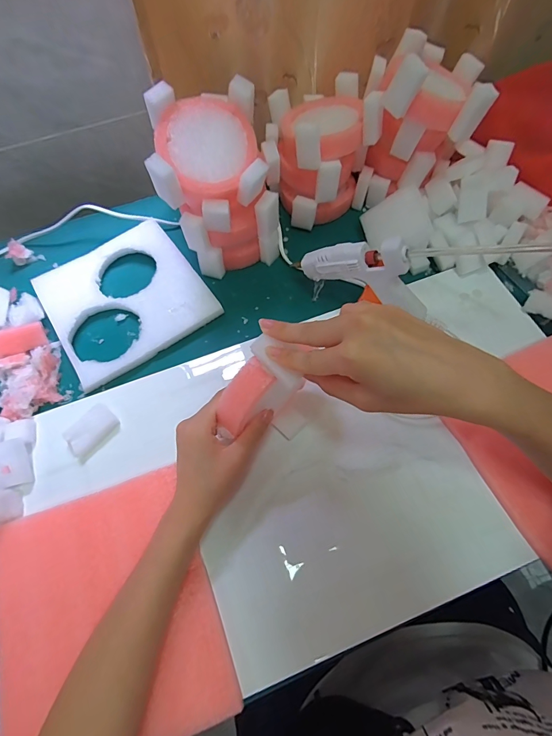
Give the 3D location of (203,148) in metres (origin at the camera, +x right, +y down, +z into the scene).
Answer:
(-0.072, -0.220, 0.365)

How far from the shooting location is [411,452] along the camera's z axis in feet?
1.158

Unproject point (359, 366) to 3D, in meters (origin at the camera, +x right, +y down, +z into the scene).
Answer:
(0.046, -0.001, 0.203)

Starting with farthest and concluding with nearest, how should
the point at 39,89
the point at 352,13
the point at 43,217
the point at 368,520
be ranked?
1. the point at 43,217
2. the point at 39,89
3. the point at 352,13
4. the point at 368,520

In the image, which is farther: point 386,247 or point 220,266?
point 220,266

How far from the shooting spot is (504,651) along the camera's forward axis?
1.343 ft

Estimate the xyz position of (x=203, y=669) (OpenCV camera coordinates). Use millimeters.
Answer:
(-56, 232, 280)

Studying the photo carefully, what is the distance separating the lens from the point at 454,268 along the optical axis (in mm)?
441

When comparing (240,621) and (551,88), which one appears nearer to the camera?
(240,621)

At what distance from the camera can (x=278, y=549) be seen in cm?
32.7

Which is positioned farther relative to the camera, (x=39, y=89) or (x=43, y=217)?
(x=43, y=217)

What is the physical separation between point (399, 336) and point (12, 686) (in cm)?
39.0

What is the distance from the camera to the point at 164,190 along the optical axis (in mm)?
345

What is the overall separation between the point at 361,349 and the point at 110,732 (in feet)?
0.966

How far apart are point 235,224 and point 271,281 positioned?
83mm

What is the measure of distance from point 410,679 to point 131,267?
57.9 cm

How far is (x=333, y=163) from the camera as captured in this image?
41.6 centimetres

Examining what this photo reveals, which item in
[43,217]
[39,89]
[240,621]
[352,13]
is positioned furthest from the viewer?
[43,217]

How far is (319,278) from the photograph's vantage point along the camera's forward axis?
0.409m

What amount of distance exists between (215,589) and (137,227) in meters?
0.436

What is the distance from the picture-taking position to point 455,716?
0.261 metres

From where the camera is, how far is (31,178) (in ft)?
1.913

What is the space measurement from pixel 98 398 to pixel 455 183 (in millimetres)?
482
